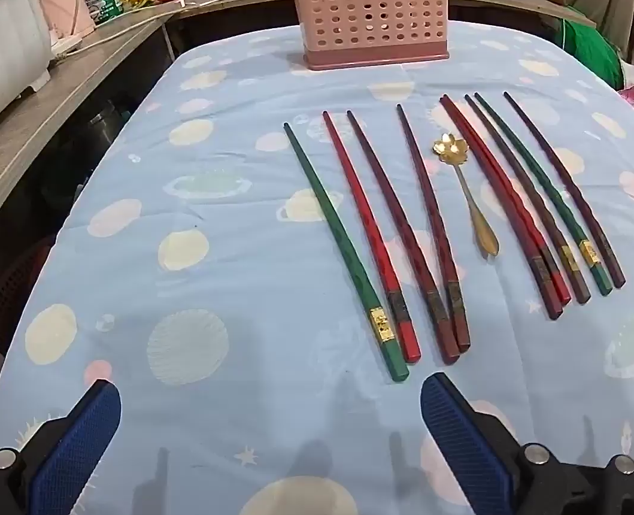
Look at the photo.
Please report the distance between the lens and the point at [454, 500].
12.5 centimeters

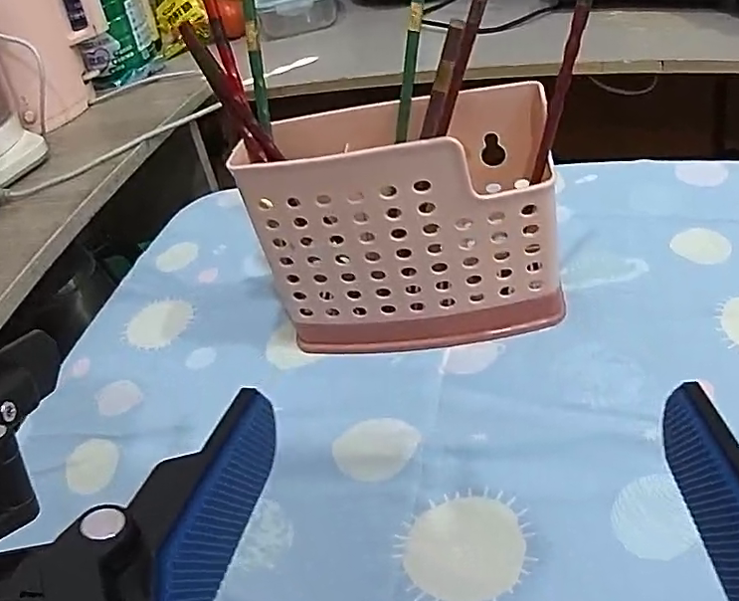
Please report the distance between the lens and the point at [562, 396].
34.2 centimeters

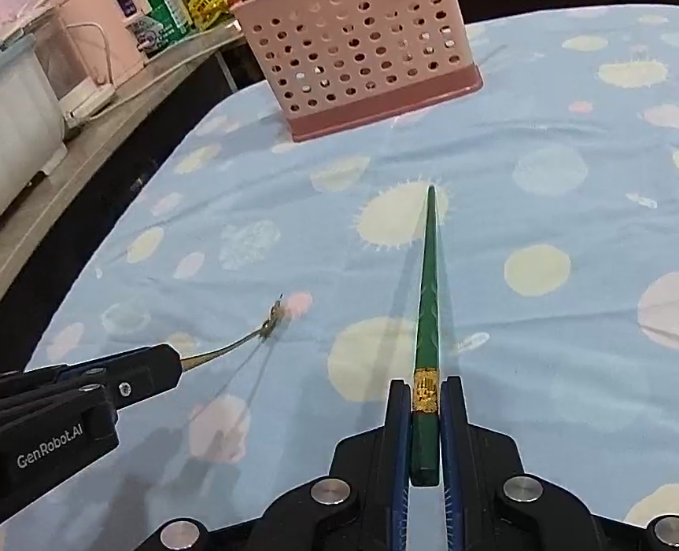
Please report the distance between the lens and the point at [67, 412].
10.6 centimeters

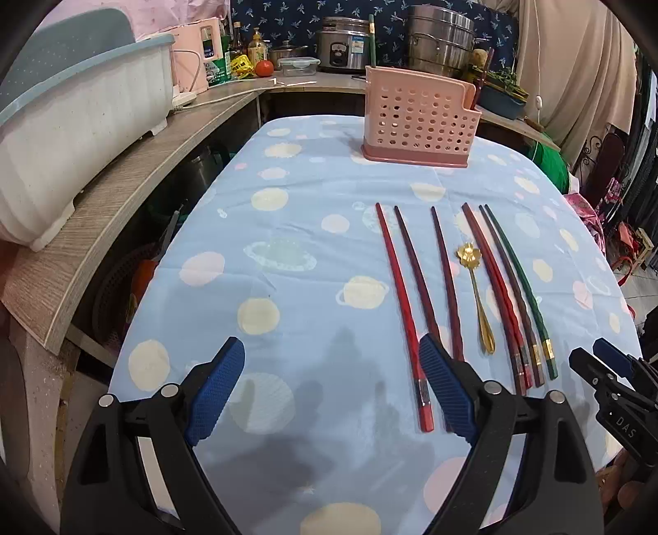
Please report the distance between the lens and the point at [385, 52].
89.7 centimeters

